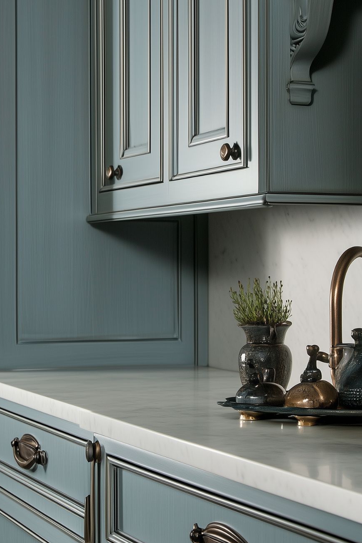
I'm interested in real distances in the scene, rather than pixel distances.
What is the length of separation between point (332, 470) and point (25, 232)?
4.93 feet

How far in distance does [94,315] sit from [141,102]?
658mm

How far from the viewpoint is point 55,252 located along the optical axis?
93.2 inches

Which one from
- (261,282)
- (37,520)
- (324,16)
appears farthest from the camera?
(261,282)

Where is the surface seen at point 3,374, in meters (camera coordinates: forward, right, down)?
(2.21, -0.46, 0.27)

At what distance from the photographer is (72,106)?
237 cm

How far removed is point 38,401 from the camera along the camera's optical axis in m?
1.77

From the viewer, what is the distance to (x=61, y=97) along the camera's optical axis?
2362 millimetres

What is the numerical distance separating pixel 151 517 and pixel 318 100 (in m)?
0.79

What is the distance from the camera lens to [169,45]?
1870 millimetres

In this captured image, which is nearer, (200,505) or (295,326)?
(200,505)

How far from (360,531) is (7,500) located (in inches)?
50.4

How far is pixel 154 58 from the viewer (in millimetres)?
1963

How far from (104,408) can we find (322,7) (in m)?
0.82

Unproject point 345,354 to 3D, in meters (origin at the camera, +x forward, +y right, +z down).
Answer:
(1.38, 0.27, 0.13)

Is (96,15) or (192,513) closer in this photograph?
(192,513)

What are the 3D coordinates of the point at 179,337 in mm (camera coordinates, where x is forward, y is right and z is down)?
(2504, -4, 194)

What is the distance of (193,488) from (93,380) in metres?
0.90

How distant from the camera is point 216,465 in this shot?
1.13m

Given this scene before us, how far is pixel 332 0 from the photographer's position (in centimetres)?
149

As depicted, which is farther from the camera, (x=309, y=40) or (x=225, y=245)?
(x=225, y=245)

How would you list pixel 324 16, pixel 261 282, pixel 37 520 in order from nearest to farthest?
1. pixel 324 16
2. pixel 37 520
3. pixel 261 282

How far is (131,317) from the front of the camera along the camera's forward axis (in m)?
2.45
